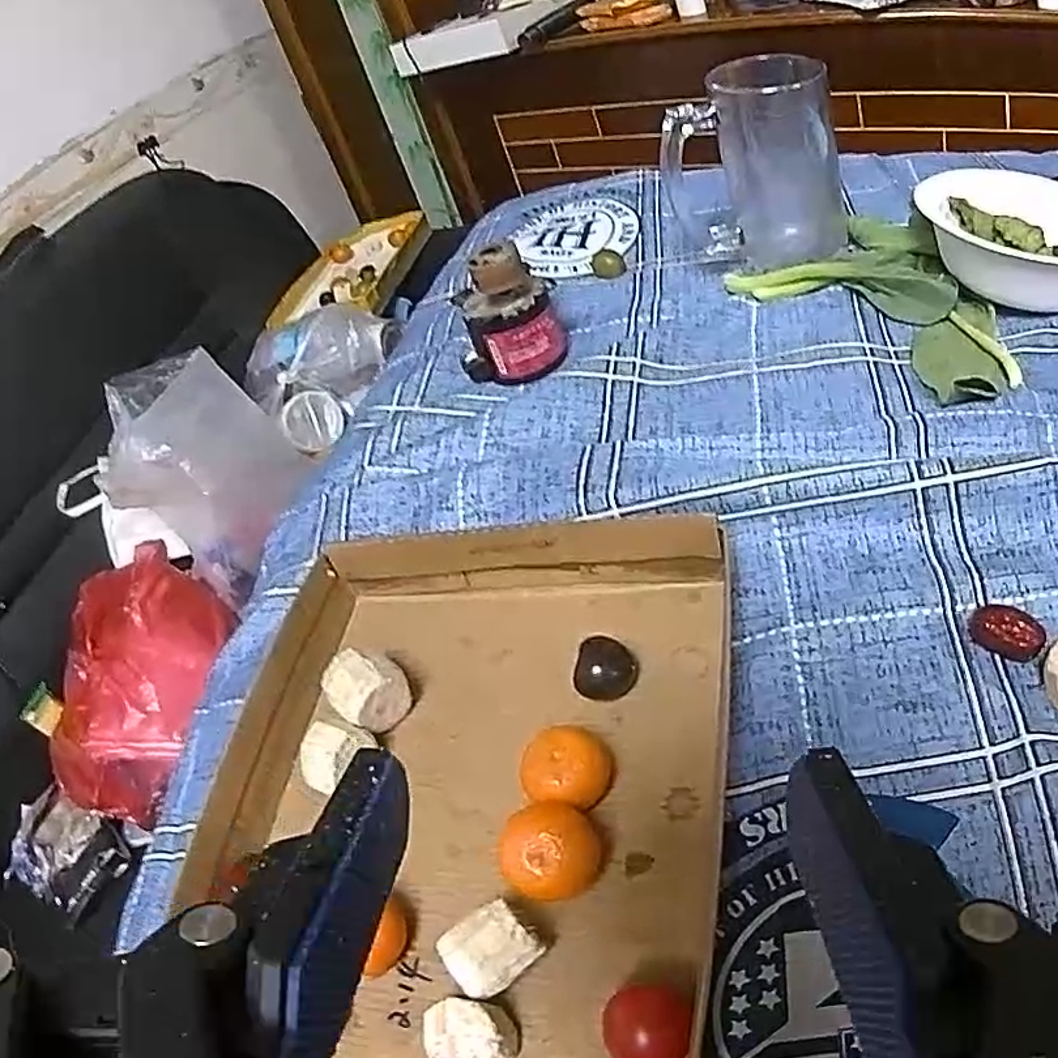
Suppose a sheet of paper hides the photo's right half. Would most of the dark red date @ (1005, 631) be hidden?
Yes
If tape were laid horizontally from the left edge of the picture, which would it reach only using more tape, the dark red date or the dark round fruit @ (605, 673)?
The dark red date
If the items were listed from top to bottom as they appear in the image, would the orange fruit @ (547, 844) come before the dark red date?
No
